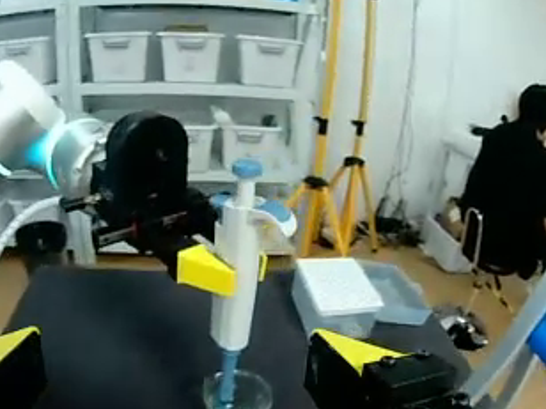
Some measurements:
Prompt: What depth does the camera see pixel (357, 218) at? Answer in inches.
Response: 101.5

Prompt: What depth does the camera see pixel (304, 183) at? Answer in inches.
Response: 70.8

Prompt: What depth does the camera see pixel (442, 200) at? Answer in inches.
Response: 105.8

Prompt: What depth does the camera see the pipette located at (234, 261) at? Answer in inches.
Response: 9.4

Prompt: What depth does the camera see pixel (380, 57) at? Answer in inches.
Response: 88.1

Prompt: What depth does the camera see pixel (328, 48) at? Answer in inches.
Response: 61.5

